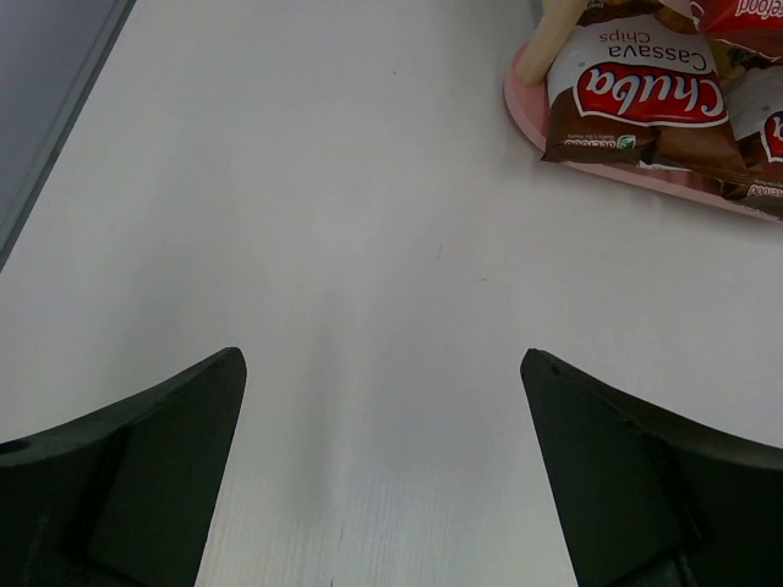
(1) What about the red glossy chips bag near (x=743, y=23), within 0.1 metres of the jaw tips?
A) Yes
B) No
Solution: B
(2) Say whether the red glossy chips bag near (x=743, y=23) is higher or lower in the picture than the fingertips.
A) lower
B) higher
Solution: B
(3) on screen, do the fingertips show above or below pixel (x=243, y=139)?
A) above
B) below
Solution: B
